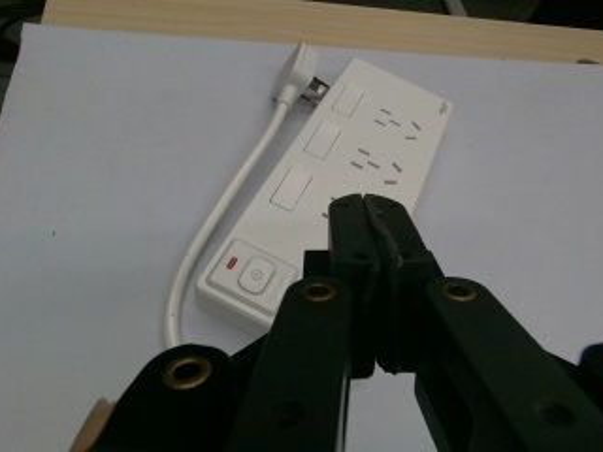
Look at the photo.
For my depth test, please say which of the spot at pixel x=534, y=394 and the spot at pixel x=332, y=110 is the farther object.
spot at pixel x=332, y=110

For my depth test, please say which of the spot at pixel x=521, y=253 and the spot at pixel x=83, y=336 is the farther object.
spot at pixel x=521, y=253

Work out how far the spot at pixel x=291, y=159 is from the camera's viewpoint. (in centimeters)
24.7

How much is the distance from the spot at pixel x=534, y=394 to the spot at pixel x=588, y=319 (centimeters)?
25.3

Any idea how far the spot at pixel x=98, y=283 is from the spot at pixel x=83, y=336 (centimeters)?
2.7

Please tell me the depth of the spot at pixel x=98, y=283 as seen from the camera. (in centimeters)
21.8

what's the real distance the spot at pixel x=291, y=159 to the spot at pixel x=332, y=110
(in centimeters)
5.3

